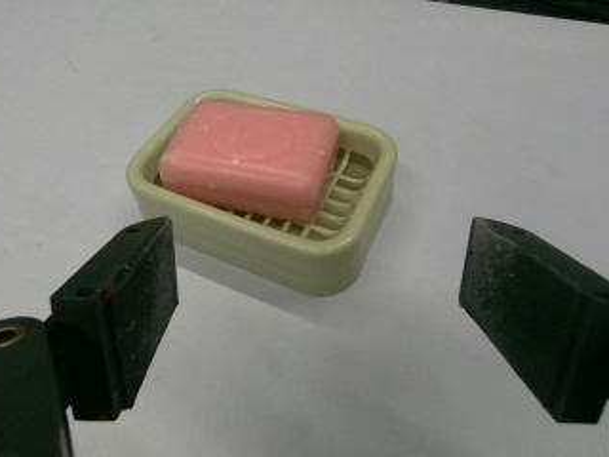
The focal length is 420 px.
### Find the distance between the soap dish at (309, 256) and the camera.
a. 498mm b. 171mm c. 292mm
b

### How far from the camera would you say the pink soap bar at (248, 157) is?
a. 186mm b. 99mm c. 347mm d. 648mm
a

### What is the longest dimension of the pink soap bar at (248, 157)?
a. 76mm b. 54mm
a

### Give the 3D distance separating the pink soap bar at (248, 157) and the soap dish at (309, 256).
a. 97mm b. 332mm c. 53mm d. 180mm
c

